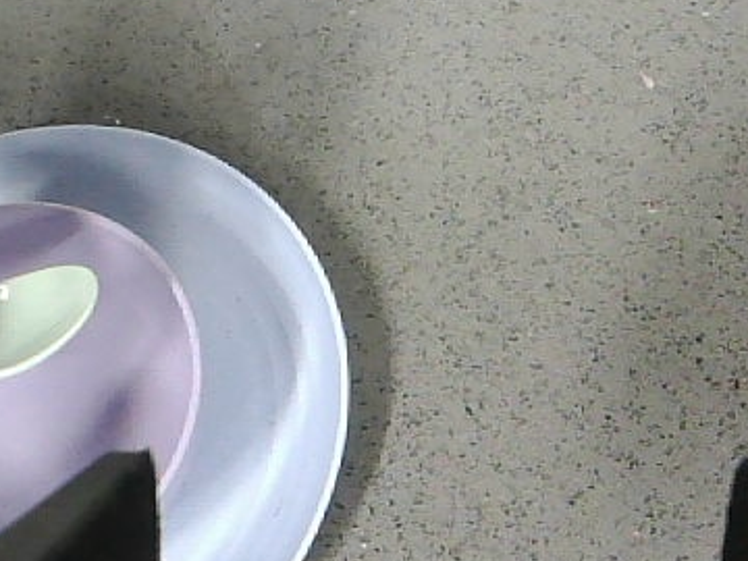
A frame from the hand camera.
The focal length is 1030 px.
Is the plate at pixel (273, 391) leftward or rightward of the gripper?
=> I'm going with left.
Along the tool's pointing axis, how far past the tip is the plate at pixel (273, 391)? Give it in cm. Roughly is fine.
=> Looks like 23 cm.
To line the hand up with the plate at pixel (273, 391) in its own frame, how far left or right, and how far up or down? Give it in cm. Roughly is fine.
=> Move 6 cm left and 10 cm down.
